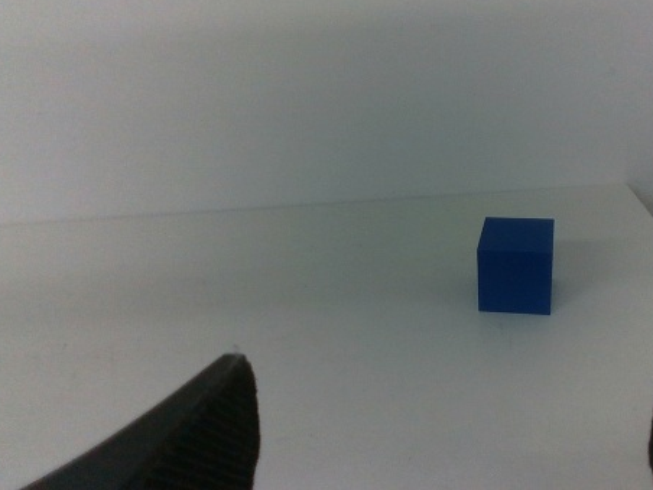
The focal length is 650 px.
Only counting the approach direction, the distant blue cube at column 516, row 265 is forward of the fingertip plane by 308 millimetres.
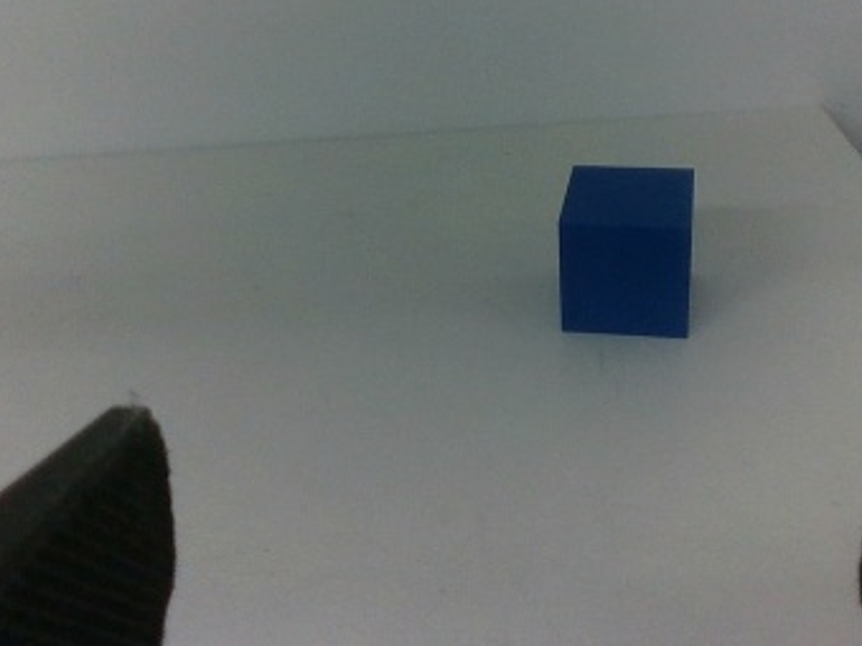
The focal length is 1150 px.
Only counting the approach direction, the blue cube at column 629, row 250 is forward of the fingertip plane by 307 millimetres.
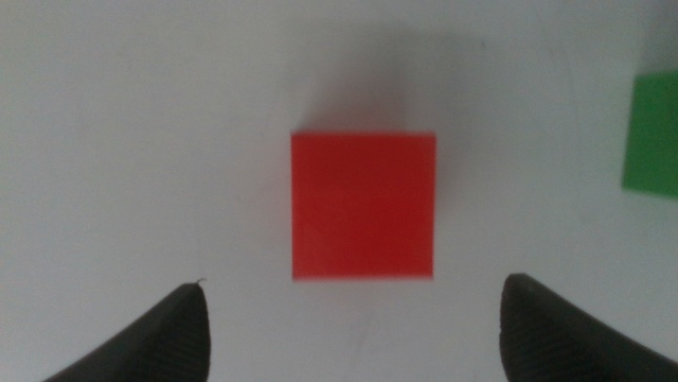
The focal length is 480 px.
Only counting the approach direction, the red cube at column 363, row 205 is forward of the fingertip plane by 49 millimetres.
